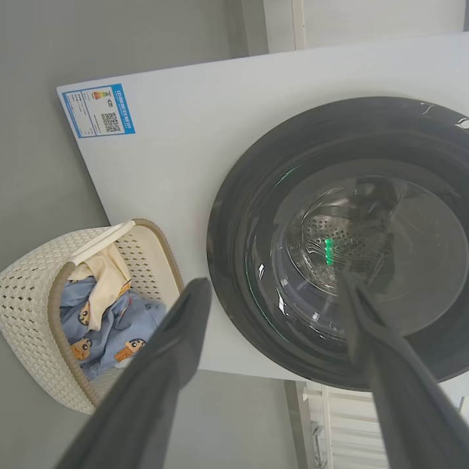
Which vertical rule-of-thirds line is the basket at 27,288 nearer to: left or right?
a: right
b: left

b

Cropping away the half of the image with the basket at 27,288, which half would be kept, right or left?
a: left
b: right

b

